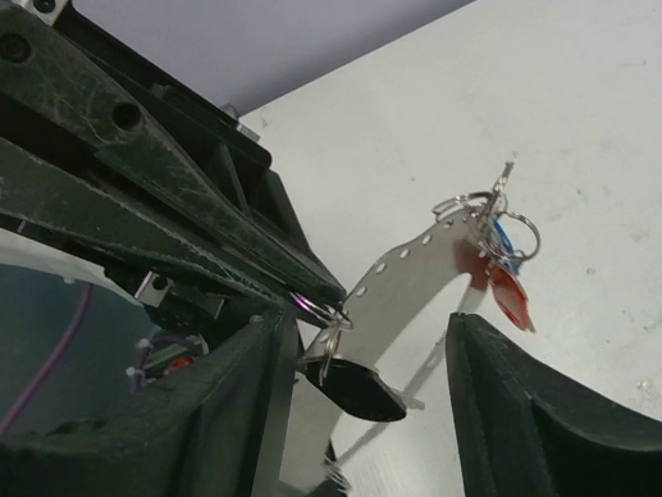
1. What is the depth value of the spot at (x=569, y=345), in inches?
15.7 inches.
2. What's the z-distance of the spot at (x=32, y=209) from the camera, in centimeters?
16.5 centimeters.
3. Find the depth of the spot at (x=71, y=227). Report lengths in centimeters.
16.6 centimeters.
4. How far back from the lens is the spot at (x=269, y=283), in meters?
0.162 meters.
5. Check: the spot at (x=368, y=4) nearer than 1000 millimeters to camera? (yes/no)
Yes.
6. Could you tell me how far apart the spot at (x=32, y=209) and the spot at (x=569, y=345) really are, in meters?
0.360 meters.
